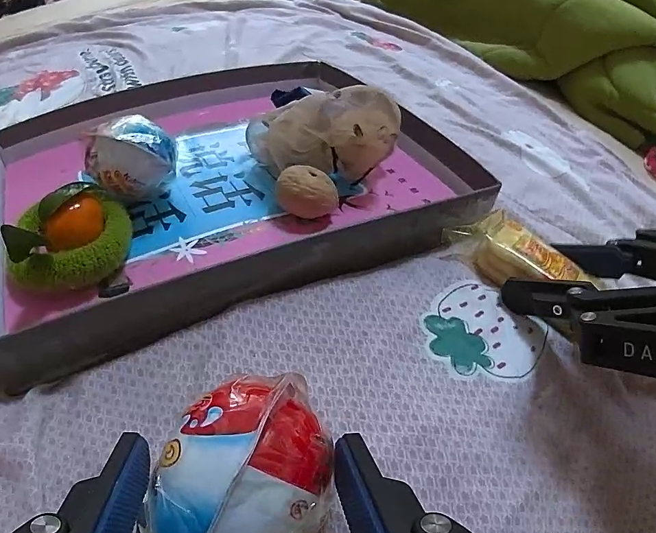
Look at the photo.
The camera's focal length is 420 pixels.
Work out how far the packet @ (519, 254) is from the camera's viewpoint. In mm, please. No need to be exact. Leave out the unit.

214

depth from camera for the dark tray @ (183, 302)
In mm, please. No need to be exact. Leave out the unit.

169

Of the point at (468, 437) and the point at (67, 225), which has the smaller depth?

point at (468, 437)

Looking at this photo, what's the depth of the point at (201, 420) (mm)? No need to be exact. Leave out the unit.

103

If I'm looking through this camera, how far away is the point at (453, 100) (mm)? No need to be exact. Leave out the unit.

425

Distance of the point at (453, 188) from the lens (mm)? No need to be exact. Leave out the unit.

284

